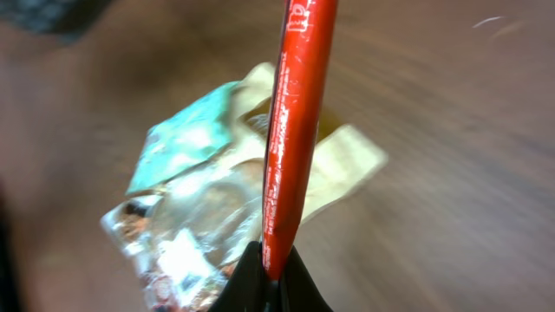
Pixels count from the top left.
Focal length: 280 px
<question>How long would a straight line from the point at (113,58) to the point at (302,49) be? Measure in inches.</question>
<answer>16.3 inches</answer>
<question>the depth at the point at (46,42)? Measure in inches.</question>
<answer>18.5 inches</answer>
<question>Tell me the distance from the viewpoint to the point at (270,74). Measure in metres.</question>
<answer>0.281 metres</answer>
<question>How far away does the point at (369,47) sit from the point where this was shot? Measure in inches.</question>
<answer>9.9 inches</answer>
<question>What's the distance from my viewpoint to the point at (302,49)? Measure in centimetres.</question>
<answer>6.5 centimetres</answer>
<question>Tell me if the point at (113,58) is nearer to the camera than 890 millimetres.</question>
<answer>yep</answer>
